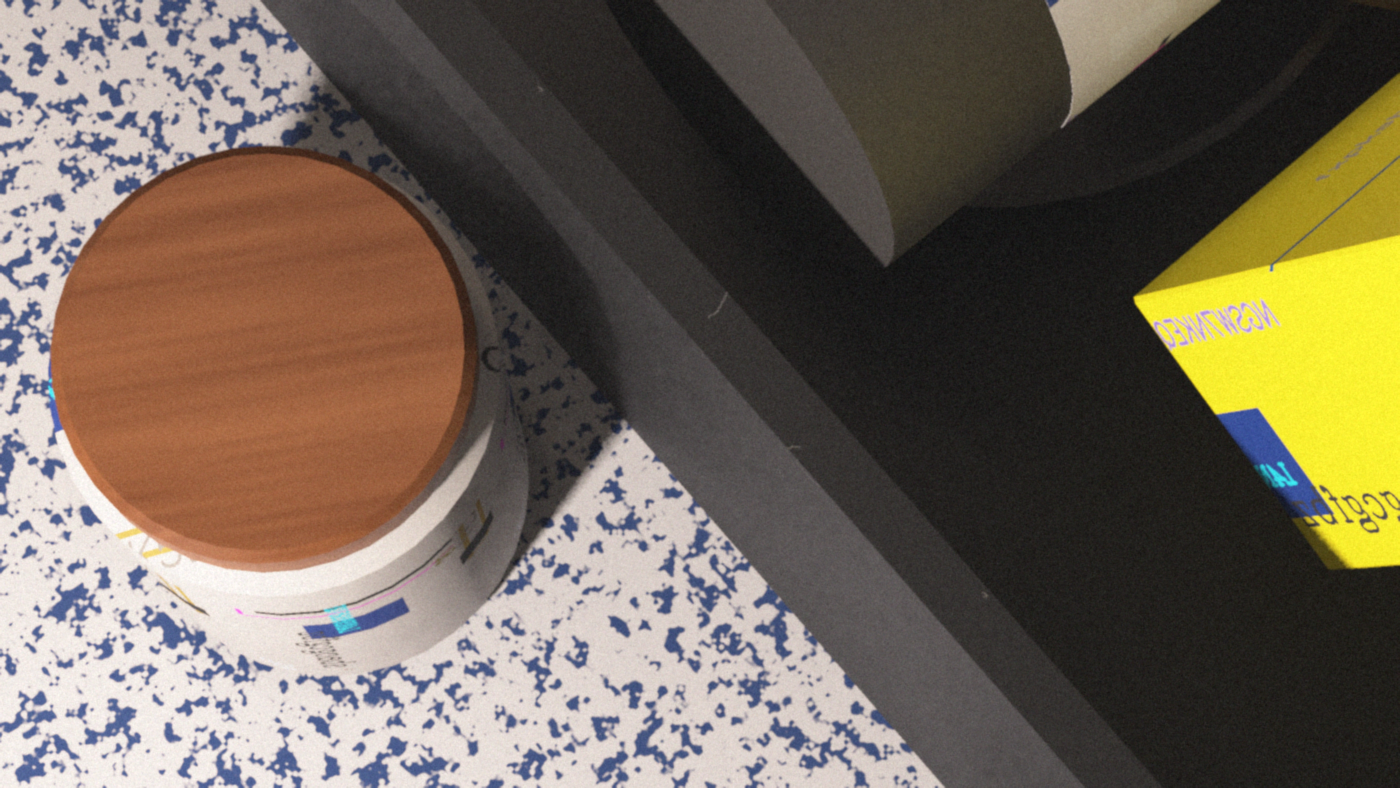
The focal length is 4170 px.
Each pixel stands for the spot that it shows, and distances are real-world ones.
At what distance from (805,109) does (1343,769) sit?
9.11 inches

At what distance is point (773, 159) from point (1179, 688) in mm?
183

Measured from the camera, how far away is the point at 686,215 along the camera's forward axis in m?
0.870

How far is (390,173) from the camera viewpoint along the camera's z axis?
87.5cm

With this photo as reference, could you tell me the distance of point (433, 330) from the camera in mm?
721

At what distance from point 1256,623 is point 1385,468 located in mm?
177

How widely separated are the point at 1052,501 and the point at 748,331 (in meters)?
0.179

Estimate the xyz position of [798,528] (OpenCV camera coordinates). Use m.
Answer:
(0.018, 0.024, 0.753)

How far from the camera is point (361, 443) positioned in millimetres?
718

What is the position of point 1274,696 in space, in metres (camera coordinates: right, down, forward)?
(0.117, 0.062, 0.851)

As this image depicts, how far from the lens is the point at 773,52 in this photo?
2.239ft

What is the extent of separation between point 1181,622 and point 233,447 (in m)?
0.228

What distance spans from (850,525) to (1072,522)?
0.565 feet

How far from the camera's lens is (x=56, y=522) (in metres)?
0.861

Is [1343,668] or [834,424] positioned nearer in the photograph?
[834,424]

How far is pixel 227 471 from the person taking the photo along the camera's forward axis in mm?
717

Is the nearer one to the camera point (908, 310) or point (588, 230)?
point (588, 230)

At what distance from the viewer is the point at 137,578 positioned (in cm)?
85.9

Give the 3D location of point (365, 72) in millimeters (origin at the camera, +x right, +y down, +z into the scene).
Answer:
(-65, -63, 814)

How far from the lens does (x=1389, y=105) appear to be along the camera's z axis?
71.8 centimetres
